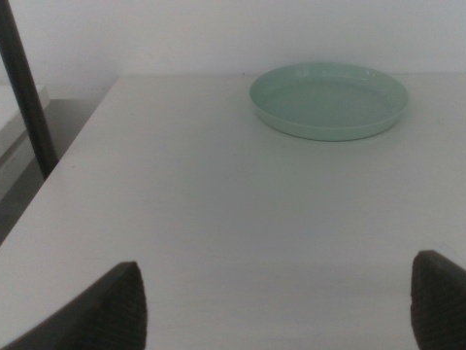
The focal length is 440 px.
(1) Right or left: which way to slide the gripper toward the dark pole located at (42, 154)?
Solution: left
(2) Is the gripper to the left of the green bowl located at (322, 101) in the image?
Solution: yes
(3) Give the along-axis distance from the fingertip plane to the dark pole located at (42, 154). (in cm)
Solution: 31.5 centimeters
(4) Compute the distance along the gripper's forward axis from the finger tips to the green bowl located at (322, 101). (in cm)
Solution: 44.1 centimeters
